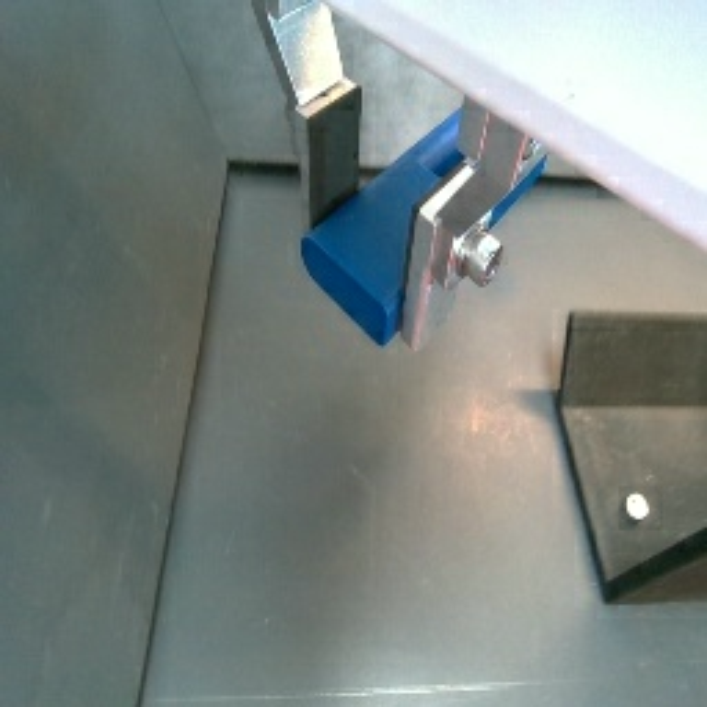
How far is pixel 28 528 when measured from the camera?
0.511 ft

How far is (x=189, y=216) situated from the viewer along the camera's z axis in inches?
10.32

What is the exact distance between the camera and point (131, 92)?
0.25 meters

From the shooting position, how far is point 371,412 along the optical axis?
240 mm

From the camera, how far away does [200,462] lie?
0.728ft

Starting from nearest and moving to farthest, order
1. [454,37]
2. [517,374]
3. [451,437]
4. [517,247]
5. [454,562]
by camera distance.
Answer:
[454,37] < [454,562] < [451,437] < [517,374] < [517,247]

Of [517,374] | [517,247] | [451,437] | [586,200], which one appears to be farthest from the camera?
[586,200]

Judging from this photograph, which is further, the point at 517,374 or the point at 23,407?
the point at 517,374

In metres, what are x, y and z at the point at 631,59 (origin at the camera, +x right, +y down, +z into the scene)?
(0.040, -0.031, 0.060)

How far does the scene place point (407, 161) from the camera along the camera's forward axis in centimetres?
17.2

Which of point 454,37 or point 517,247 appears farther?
point 517,247

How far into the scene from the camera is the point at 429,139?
181 millimetres

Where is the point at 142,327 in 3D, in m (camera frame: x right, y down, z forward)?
(-0.102, -0.011, 0.216)

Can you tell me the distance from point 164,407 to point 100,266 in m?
0.06

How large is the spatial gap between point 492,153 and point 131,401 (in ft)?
0.57

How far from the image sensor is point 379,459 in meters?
0.23

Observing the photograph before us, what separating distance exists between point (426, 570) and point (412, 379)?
80 mm

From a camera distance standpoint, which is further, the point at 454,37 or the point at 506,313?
the point at 506,313

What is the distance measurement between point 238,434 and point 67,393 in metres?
0.08

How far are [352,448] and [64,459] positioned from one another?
13.0 cm

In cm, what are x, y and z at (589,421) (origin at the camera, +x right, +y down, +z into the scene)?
(13.5, 2.7, 23.8)

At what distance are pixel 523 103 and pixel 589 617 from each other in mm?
200

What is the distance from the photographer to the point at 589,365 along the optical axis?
0.24 meters
